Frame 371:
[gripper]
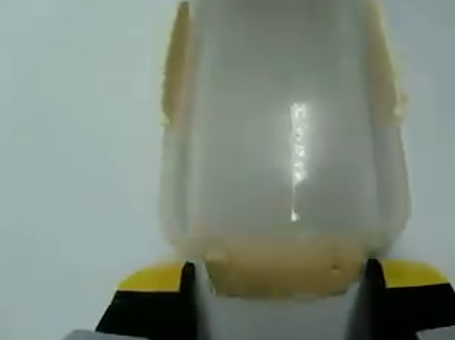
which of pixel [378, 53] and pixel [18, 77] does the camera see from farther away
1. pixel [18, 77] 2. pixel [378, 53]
1.
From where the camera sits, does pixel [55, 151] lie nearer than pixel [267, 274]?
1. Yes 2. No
2.
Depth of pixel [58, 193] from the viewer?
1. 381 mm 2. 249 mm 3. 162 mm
3.
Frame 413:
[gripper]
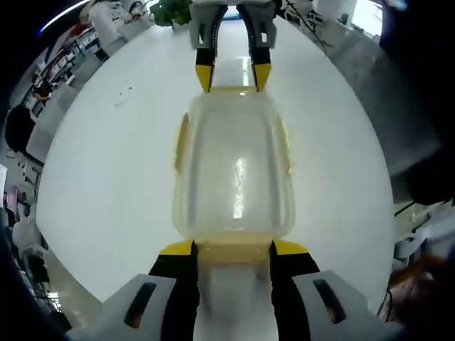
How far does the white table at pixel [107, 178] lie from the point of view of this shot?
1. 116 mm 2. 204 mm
2.
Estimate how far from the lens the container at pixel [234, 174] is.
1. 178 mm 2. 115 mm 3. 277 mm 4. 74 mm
1.
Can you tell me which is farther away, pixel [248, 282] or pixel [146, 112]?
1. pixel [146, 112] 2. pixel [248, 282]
1.
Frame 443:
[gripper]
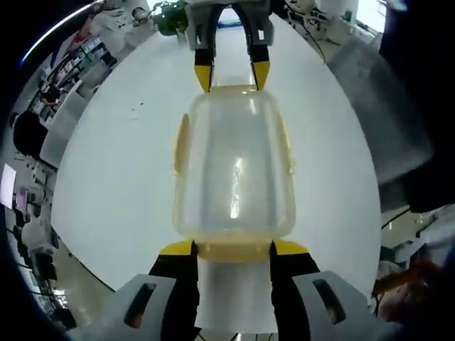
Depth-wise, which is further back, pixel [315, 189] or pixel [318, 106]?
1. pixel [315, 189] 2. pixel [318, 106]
2.
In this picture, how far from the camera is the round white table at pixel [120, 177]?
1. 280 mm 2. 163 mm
1.
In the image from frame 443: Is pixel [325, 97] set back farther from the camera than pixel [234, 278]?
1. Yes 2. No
1.
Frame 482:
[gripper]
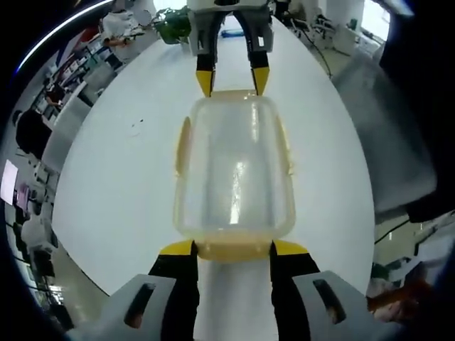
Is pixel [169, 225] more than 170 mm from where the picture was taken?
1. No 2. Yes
2.
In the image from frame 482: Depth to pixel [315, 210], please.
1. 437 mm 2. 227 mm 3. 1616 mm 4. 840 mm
2.
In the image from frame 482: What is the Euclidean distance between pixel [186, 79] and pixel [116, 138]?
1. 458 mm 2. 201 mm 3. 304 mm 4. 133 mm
3.
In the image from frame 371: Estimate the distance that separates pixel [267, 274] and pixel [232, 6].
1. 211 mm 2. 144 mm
2.
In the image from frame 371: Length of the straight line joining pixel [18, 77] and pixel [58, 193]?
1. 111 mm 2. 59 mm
1.
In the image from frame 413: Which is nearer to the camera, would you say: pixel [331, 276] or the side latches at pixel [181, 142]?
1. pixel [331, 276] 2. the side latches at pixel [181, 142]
1.
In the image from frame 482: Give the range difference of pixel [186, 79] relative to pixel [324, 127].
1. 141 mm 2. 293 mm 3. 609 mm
1.
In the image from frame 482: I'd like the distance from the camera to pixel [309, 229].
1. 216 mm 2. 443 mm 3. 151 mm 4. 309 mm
1.
